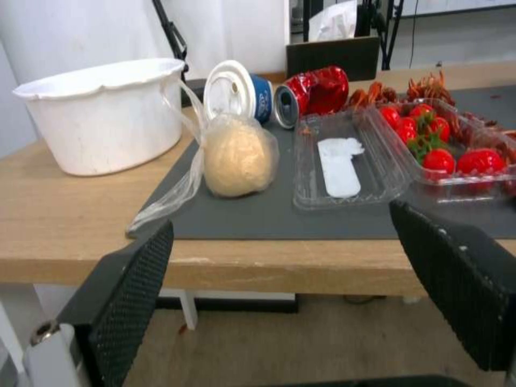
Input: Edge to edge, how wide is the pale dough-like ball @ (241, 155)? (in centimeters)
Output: I'd say 8.2 cm.
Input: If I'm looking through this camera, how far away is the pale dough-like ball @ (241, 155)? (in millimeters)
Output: The depth is 273 mm.
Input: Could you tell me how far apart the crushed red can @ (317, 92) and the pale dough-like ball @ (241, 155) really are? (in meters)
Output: It comes to 0.222 m.
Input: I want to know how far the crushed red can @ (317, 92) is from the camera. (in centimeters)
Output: 43.5 cm or so.
